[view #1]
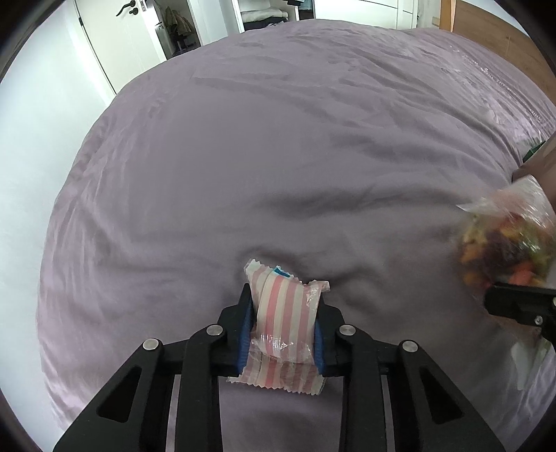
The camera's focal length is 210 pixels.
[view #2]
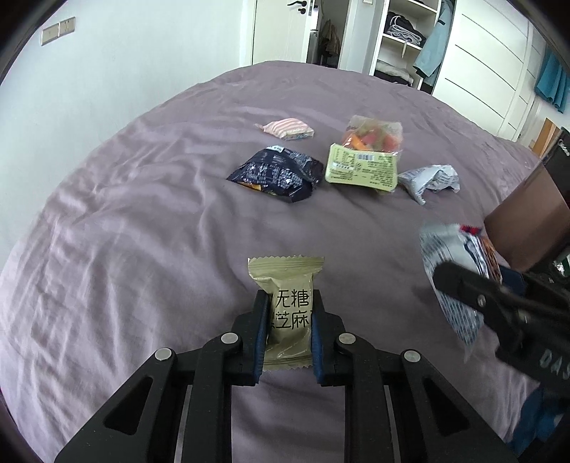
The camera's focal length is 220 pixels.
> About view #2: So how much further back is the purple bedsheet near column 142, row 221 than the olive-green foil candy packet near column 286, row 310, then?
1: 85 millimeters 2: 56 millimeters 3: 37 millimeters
2: 56 millimeters
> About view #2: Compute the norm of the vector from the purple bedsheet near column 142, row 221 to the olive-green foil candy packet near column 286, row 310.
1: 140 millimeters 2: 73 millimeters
1: 140 millimeters
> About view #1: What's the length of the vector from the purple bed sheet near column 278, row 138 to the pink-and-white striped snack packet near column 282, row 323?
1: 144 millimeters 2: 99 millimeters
1: 144 millimeters
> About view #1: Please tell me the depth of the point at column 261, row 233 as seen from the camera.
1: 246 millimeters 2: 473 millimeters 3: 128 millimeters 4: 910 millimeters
3: 128 millimeters
